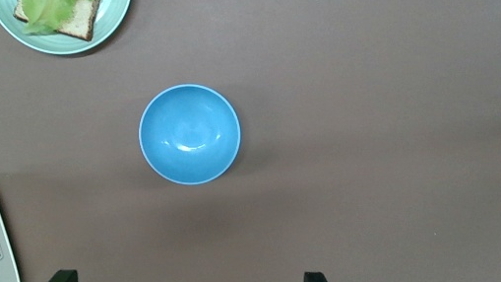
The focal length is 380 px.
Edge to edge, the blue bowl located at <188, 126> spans 0.138 metres.
